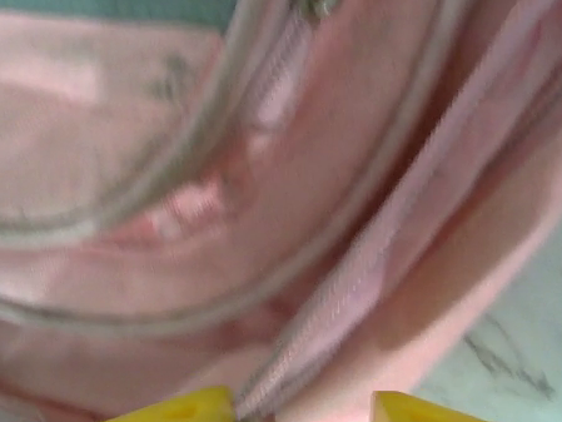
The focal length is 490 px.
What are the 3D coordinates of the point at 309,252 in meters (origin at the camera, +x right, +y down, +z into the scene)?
(0.007, 0.009, 0.112)

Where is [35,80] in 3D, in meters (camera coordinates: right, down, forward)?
(-0.057, -0.030, 0.118)

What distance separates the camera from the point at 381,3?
0.099 metres

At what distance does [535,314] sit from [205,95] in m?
0.105

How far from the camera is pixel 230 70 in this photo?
98 millimetres

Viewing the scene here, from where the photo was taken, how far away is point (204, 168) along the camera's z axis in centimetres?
10.9

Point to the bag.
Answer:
(89,197)

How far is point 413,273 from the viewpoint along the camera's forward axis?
111mm

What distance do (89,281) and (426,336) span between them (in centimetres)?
8.4

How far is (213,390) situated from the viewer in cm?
8.7

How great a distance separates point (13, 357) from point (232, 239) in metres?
0.081

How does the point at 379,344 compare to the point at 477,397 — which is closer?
the point at 379,344

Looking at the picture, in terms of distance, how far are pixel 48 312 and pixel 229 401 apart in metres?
0.067

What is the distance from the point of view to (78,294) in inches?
5.00

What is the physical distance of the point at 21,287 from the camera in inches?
5.12

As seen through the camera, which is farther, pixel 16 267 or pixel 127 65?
pixel 16 267

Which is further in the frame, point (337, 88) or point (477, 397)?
point (477, 397)

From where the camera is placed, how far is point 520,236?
0.101 m
